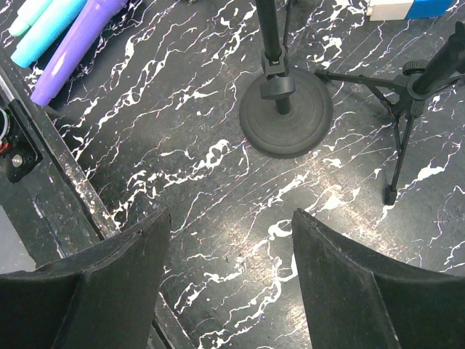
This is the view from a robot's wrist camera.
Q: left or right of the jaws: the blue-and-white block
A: right
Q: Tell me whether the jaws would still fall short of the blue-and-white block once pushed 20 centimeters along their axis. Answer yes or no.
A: yes
